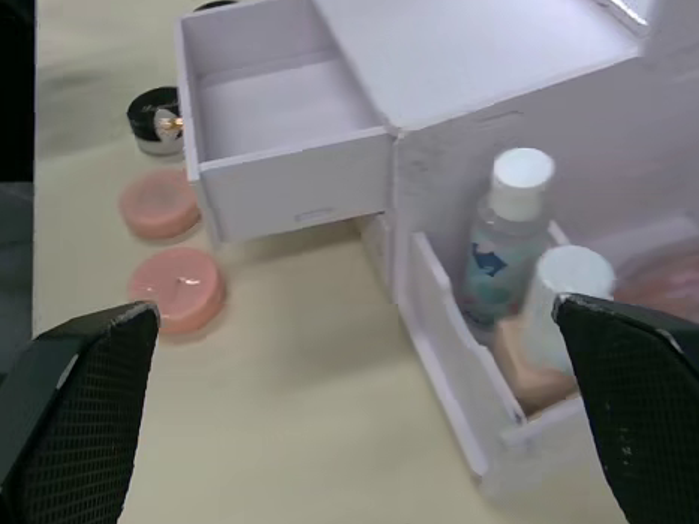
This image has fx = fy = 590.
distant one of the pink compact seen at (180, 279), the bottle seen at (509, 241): pink compact
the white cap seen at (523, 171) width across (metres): 0.019
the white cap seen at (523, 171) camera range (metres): 0.219
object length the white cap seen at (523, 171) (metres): 0.028
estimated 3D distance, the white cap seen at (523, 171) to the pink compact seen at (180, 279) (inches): 7.9
